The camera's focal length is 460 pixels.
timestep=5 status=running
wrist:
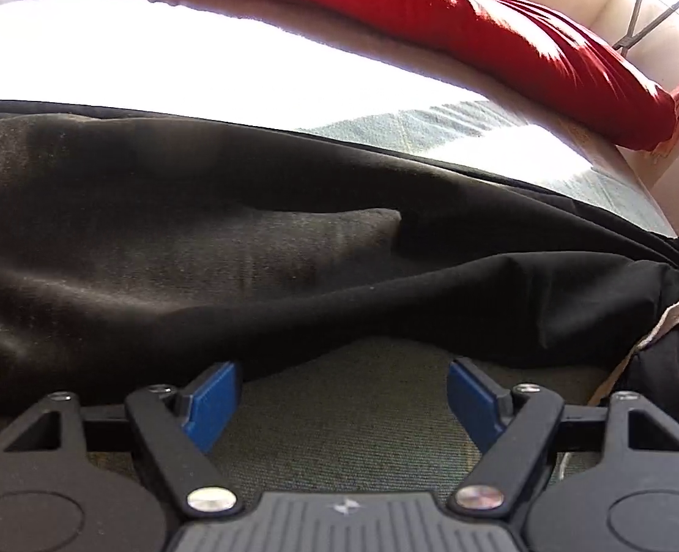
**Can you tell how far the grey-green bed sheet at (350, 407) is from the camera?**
Looks like 19.5 centimetres.

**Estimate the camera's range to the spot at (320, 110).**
Somewhere near 35.6 centimetres.

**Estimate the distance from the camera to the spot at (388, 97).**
Around 42.6 centimetres.

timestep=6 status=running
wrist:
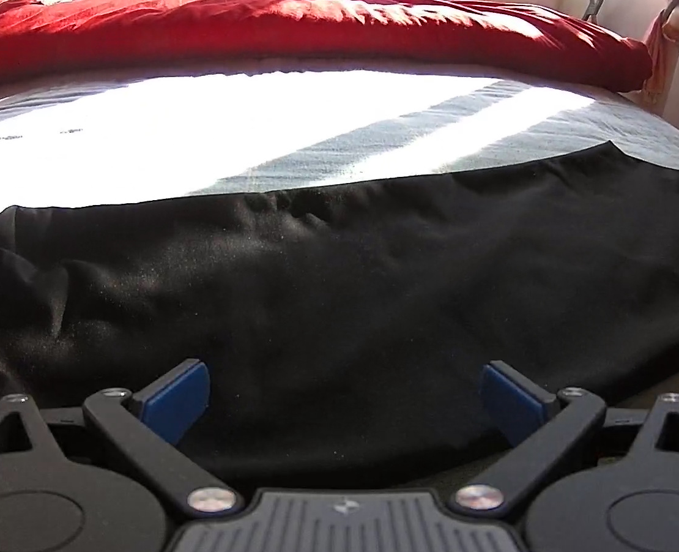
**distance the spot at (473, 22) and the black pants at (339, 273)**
Close to 78.5 centimetres.

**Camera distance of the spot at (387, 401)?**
Somewhere near 19.1 centimetres.

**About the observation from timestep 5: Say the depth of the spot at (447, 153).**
Around 39.1 centimetres.

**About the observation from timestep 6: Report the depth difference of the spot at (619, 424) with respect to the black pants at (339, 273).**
Looks like -17.5 centimetres.

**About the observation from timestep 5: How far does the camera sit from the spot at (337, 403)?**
The spot at (337, 403) sits about 19.4 centimetres away.

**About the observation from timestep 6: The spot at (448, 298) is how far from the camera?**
About 24.7 centimetres from the camera.

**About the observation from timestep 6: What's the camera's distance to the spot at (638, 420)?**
Approximately 8.1 centimetres.

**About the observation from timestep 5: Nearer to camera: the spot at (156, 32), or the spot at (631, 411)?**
The spot at (631, 411) is nearer the lens.

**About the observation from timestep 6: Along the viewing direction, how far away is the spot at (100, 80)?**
I'd estimate 61.7 centimetres.

